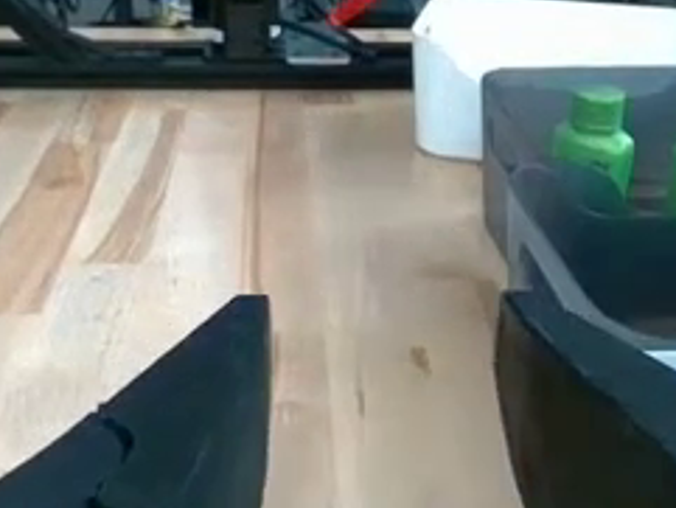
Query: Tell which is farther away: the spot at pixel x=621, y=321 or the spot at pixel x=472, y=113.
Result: The spot at pixel x=472, y=113.
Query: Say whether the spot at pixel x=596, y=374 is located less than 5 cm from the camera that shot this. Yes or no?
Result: No.
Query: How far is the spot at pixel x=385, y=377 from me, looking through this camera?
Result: About 39.5 cm.
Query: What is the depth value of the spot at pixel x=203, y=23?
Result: About 79.6 cm.
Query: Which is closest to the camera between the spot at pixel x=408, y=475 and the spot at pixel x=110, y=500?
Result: The spot at pixel x=110, y=500.
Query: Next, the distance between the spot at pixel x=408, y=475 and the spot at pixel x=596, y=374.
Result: About 26.8 cm.
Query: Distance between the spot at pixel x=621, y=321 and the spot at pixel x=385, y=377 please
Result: About 11.8 cm.
